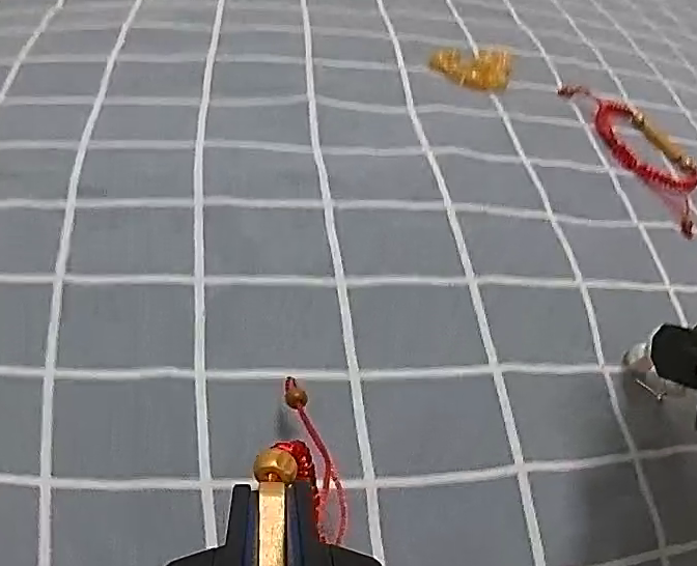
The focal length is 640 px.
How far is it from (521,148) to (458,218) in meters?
0.070

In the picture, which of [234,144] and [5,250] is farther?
[234,144]

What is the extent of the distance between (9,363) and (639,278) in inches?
9.78

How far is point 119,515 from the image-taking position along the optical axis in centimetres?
16.3

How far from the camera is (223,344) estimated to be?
0.665 feet

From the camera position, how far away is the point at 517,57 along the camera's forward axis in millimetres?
362

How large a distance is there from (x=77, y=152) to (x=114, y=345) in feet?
0.322

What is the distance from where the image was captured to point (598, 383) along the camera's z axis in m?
0.220

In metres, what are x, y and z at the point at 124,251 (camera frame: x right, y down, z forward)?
(-0.079, -0.012, 0.218)

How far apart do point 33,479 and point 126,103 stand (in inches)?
7.00

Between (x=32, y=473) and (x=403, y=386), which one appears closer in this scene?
(x=32, y=473)

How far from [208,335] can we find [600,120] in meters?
0.245

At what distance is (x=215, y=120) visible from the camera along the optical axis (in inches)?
10.73

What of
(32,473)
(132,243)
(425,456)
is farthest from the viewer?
(132,243)

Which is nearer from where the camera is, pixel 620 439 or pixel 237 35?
pixel 620 439

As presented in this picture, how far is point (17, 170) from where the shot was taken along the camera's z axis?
23.3 cm

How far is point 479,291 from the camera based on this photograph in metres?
0.234

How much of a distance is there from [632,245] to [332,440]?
0.169 meters

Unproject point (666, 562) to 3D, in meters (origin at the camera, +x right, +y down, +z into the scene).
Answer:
(0.110, 0.088, 0.180)

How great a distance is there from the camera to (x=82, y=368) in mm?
188

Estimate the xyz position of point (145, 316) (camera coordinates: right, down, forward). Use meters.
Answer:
(-0.067, 0.011, 0.203)

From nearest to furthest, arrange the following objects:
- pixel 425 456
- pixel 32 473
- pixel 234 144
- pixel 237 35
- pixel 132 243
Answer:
pixel 32 473
pixel 425 456
pixel 132 243
pixel 234 144
pixel 237 35

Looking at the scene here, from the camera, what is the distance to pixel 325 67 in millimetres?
315
